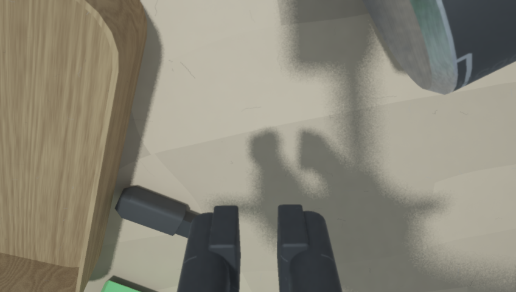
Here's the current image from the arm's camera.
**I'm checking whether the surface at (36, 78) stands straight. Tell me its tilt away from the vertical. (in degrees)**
90

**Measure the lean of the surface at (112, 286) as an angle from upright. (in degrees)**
23

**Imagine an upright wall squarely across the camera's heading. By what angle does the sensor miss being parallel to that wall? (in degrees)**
56

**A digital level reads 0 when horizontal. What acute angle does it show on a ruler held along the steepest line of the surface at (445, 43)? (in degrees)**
47

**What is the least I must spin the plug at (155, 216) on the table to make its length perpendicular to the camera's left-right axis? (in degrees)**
61

